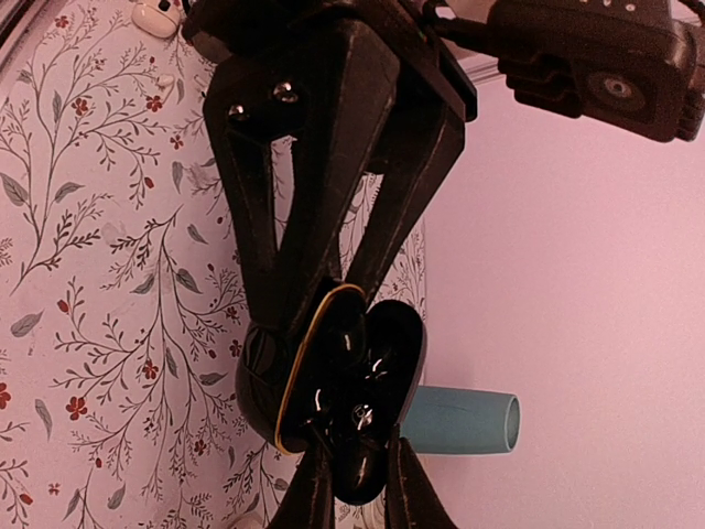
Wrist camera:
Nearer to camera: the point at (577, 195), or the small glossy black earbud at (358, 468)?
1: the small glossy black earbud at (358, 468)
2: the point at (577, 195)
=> 1
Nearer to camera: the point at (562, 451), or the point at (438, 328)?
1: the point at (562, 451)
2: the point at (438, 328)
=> 1
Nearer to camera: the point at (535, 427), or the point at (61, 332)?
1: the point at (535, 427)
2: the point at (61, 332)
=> 2
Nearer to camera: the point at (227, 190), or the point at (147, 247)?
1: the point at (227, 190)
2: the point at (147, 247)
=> 1
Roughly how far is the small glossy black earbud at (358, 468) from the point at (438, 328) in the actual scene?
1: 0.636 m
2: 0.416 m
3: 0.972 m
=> 1
